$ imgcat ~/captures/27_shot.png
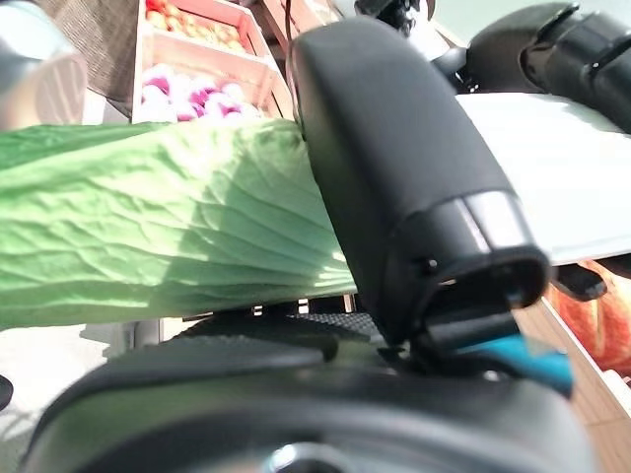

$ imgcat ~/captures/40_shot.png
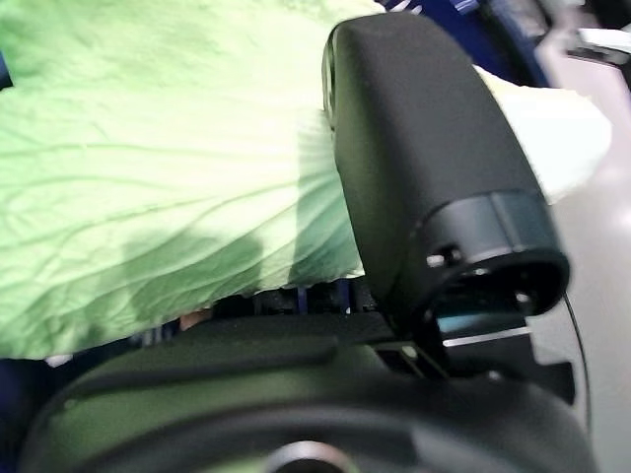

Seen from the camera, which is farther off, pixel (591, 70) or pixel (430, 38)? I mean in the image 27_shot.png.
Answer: Pixel (430, 38).
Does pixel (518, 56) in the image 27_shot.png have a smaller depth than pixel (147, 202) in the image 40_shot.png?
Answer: No.
